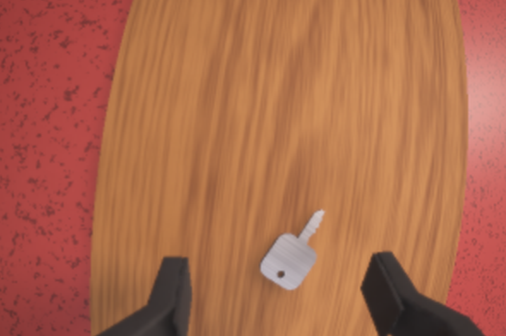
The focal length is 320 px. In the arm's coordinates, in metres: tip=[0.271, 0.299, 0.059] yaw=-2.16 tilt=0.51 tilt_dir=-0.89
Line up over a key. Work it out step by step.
Key: pixel (290, 256)
Where the gripper would land: (267, 262)
Offset right in the image ≈ 0.012 m
Offset up in the image ≈ 0.002 m
Image right, in the arm's axes = (cos(yaw), sin(yaw)) = (cos(-2.16), sin(-2.16)) = (-0.556, -0.831)
Image up, in the arm's axes = (-sin(yaw), cos(yaw)) = (0.831, -0.556)
Move = offset right · image right + offset up · image up = 0.012 · (-0.556, -0.831) + 0.002 · (0.831, -0.556) = (-0.005, -0.011) m
Goal = tip + move = (0.271, 0.299) + (-0.005, -0.011) = (0.266, 0.288) m
Length of the move = √((-0.005)² + (-0.011)²) = 0.012 m
Lined up to begin with (within 0.02 m)? 0.012 < 0.02, so yes
